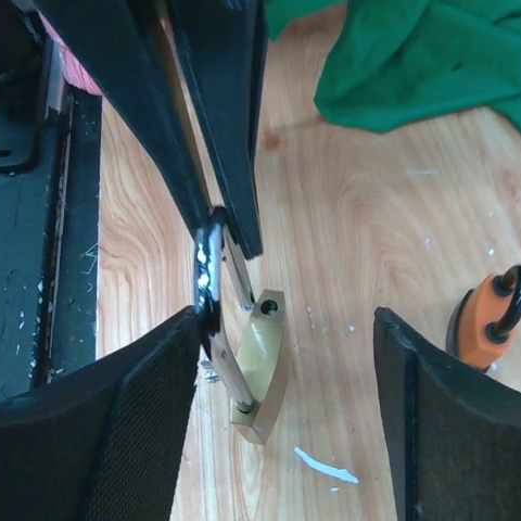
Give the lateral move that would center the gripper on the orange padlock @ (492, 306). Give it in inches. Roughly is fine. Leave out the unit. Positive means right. +4
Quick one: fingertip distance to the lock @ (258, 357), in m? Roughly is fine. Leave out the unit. 0.04
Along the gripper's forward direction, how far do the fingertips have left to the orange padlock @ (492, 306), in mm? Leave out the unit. 47
